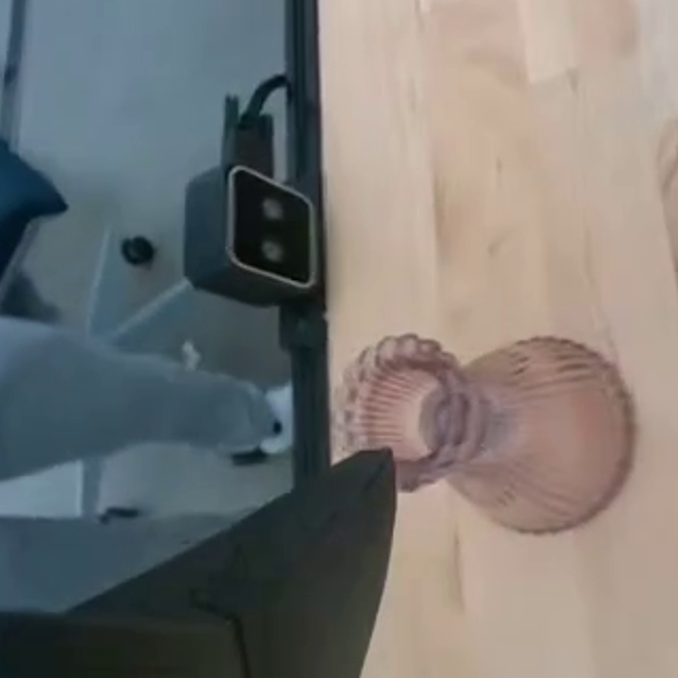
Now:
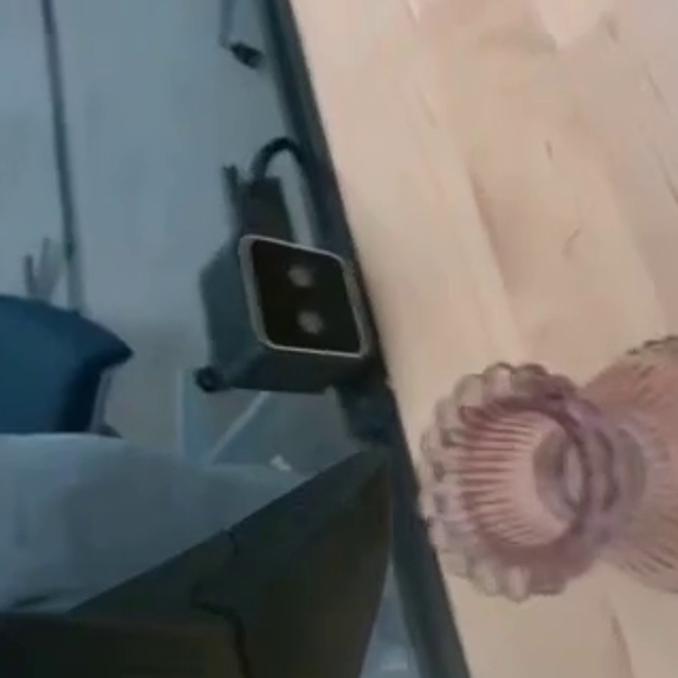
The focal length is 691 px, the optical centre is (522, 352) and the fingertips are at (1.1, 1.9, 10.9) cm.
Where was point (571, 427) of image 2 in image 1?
[447, 388]
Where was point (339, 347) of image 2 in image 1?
[291, 276]
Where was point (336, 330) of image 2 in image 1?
[292, 261]
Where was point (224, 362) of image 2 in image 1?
[188, 265]
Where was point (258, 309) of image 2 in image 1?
[232, 230]
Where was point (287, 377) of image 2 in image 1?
[241, 289]
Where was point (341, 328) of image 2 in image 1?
[296, 260]
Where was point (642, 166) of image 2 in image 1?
[566, 202]
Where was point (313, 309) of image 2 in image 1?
[277, 239]
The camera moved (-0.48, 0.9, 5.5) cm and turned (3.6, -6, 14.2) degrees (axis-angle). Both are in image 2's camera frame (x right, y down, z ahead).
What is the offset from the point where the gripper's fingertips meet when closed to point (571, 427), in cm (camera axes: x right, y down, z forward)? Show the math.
In image 1: (447, 388)
Lens distortion: small
With the camera's turn undone = (447, 388) rotated by (-3.6, 6, -14.2) degrees = (535, 439)
Parallax in x = 535 - 571 = -36 px
Pixels from centre = 535 - 522 = 13 px
Depth = (focal length × move right - pixels from centre × move ahead) / parallax = (691 × (-0.48) - 13 × 5.5) / (-36) = (-331.68 - 71.5) / (-36) = -403.18 / (-36) = 11.2 cm
Right of the camera = (x - centre x) × depth / focal length = (571 - 522) × 11.2 / 691 = 0.8 cm
Down from the camera = (y - centre y) × depth / focal length = (427 - 352) × 11.2 / 691 = 1.2 cm
Offset = (right, down, depth) - fingertips = (0.8, 1.2, 11.2) - (1.1, 1.9, 10.9) = (-0.3, -0.7, 0.3) cm
If I closed now, would that point be between the fingertips? yes
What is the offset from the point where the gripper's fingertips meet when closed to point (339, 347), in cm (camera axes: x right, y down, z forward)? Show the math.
In image 1: (291, 276)
Lens distortion: small
With the camera's turn undone = (291, 276) rotated by (-3.6, 6, -14.2) degrees = (363, 369)
Parallax in x = 363 - 339 = 24 px
Pixels from centre = 363 - 522 = -159 px
Depth = (focal length × move right - pixels from centre × move ahead) / parallax = (691 × (-0.48) - (-159) × 5.5) / 24 = (-331.68 - (-874.5)) / 24 = 542.82 / 24 = 22.6 cm
Right of the camera = (x - centre x) × depth / focal length = (339 - 522) × 22.6 / 691 = -6.0 cm
Down from the camera = (y - centre y) × depth / focal length = (347 - 352) × 22.6 / 691 = -0.2 cm
Offset = (right, down, depth) - fingertips = (-6.0, -0.2, 22.6) - (1.1, 1.9, 10.9) = (-7.1, -2.1, 11.7) cm
If I closed now, would that point be between the fingertips? no
